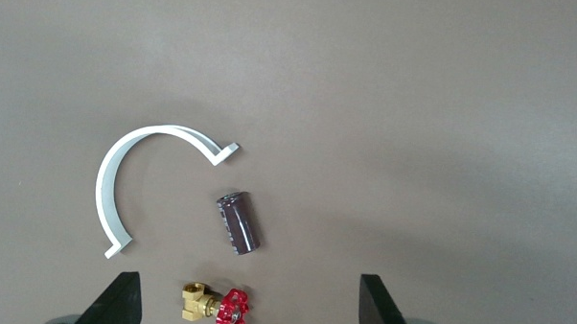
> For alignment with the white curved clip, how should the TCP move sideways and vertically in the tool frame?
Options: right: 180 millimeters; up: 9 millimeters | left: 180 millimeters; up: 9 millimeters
left: 180 millimeters; up: 9 millimeters
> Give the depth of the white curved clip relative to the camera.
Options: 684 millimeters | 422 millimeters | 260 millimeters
422 millimeters
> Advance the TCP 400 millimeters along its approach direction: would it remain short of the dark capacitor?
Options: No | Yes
No
